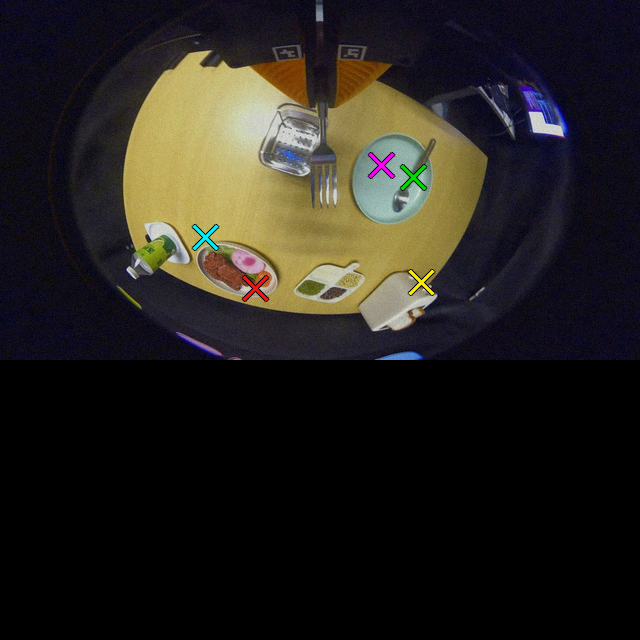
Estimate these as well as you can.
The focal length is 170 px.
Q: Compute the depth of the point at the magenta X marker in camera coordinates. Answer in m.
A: Looks like 0.343 metres.
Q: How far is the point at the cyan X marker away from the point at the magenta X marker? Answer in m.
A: 0.431 metres or so.
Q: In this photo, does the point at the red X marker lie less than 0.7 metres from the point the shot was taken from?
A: Yes.
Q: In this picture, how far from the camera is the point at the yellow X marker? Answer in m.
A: Its depth is about 0.349 metres.
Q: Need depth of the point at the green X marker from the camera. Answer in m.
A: Estimated at 0.351 metres.
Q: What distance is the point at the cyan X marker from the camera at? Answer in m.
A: The point at the cyan X marker sits about 0.304 metres away.
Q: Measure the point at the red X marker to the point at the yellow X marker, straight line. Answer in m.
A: Around 0.467 metres.
